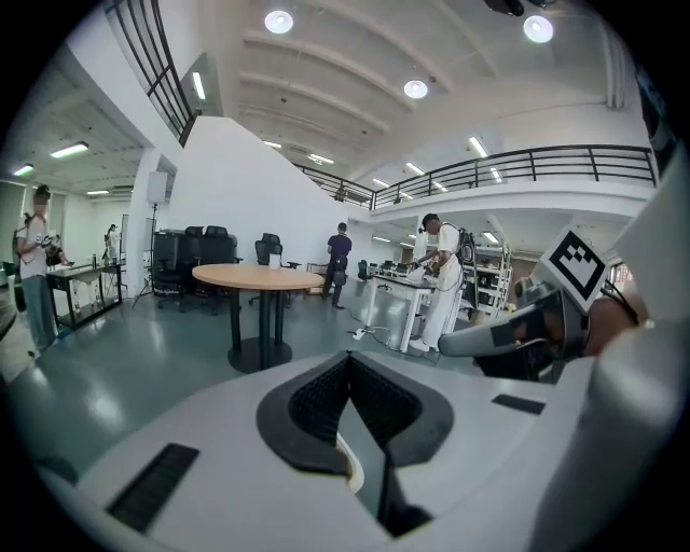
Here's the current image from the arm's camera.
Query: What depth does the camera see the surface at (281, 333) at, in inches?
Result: 57.2 inches.
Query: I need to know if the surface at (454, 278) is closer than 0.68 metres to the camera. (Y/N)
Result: N.
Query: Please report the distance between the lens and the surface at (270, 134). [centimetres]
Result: 529.8 centimetres.
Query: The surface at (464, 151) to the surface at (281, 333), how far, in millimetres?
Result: 7194 millimetres.
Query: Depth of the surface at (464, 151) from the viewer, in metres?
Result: 4.037 metres.
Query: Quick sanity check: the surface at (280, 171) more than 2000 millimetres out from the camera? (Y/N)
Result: Y.
